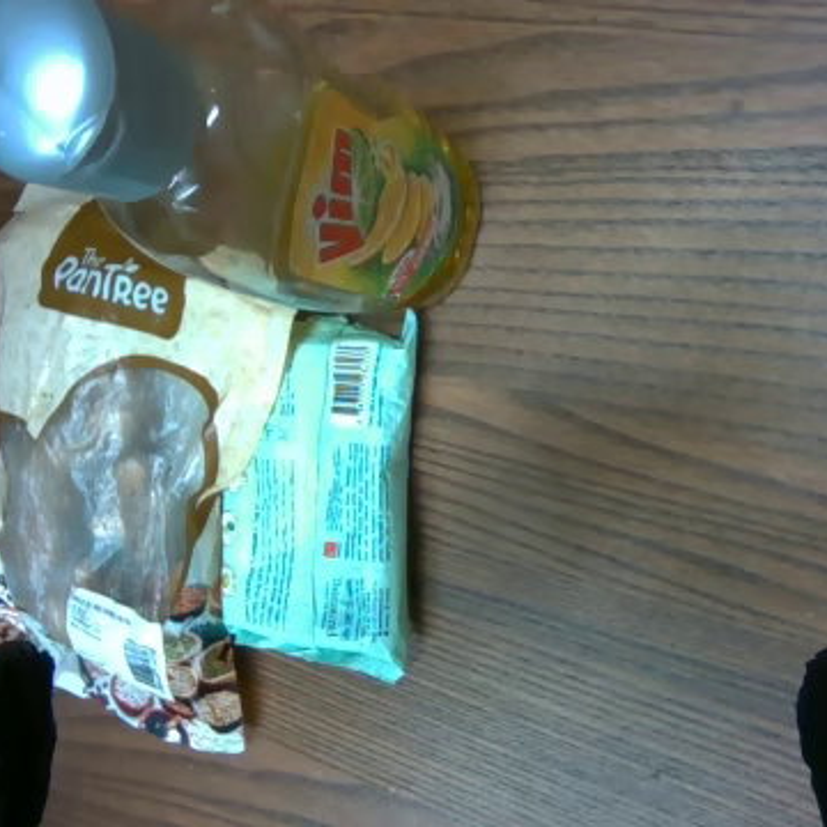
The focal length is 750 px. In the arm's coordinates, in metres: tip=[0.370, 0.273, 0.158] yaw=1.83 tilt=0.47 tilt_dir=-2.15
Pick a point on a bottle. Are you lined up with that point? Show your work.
Bottle: at (263, 168)
Spot straight below the gripper: (605, 475)
Error right in the image: about -0.053 m
Error up in the image: about 0.078 m
Image right, in the arm's axes = (cos(yaw), sin(yaw)) = (cos(1.83), sin(1.83)) = (-0.256, 0.967)
Image up, in the arm's axes = (-sin(yaw), cos(yaw)) = (-0.967, -0.256)
Move = error right * image right + error up * image up = -0.053 * (-0.256, 0.967) + 0.078 * (-0.967, -0.256) = (-0.062, -0.071) m
Goal = tip + move = (0.370, 0.273) + (-0.062, -0.071) = (0.308, 0.202) m
Length of the move = sqrt((-0.062)^2 + (-0.071)^2) = 0.094 m
Lined up (within 0.02 m)? 0.094 >= 0.02, so no
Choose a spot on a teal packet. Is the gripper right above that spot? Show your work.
Teal packet: at (315, 515)
Spot straight below the gripper: (605, 475)
Error right in the image: about -0.098 m
Error up in the image: about -0.017 m
Image right, in the arm's axes = (cos(yaw), sin(yaw)) = (cos(1.83), sin(1.83)) = (-0.256, 0.967)
Image up, in the arm's axes = (-sin(yaw), cos(yaw)) = (-0.967, -0.256)
Move = error right * image right + error up * image up = -0.098 * (-0.256, 0.967) + (-0.017) * (-0.967, -0.256) = (0.042, -0.090) m
Goal = tip + move = (0.370, 0.273) + (0.042, -0.090) = (0.412, 0.183) m
Length of the move = sqrt(0.042^2 + (-0.090)^2) = 0.099 m
Lined up (within 0.02 m)? 0.099 >= 0.02, so no
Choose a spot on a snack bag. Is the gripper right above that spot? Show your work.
Snack bag: at (141, 354)
Spot straight below the gripper: (605, 475)
Error right in the image: about -0.165 m
Error up in the image: about 0.040 m
Image right, in the arm's axes = (cos(yaw), sin(yaw)) = (cos(1.83), sin(1.83)) = (-0.256, 0.967)
Image up, in the arm's axes = (-sin(yaw), cos(yaw)) = (-0.967, -0.256)
Move = error right * image right + error up * image up = -0.165 * (-0.256, 0.967) + 0.040 * (-0.967, -0.256) = (0.004, -0.170) m
Goal = tip + move = (0.370, 0.273) + (0.004, -0.170) = (0.374, 0.103) m
Length of the move = sqrt(0.004^2 + (-0.170)^2) = 0.170 m
Lined up (within 0.02 m)? 0.170 >= 0.02, so no
